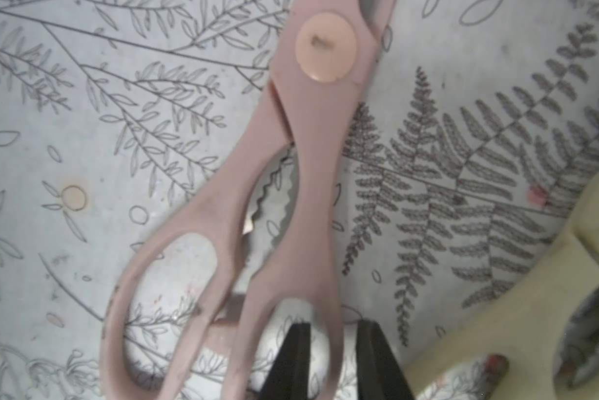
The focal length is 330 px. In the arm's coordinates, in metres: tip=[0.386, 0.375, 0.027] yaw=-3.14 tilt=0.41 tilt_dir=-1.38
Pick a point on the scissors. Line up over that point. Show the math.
Scissors: pixel (335, 25)
Where the gripper would land: (335, 330)
Gap right in the image ≈ -0.001 m
Gap up in the image ≈ 0.083 m
Image right, in the arm's axes = (cos(yaw), sin(yaw)) = (cos(-3.14), sin(-3.14)) = (-1.000, -0.002)
Image up, in the arm's axes = (-sin(yaw), cos(yaw)) = (0.002, -1.000)
Move = gap right × image right + gap up × image up = -0.001 × (-1.000, -0.002) + 0.083 × (0.002, -1.000) = (0.001, -0.083) m
Target = tip + move = (0.386, 0.375) + (0.001, -0.083) = (0.387, 0.292) m
Distance to move = √(0.001² + (-0.083)²) = 0.083 m
Already lined up (within 0.02 m)? 0.083 ≥ 0.02, so no
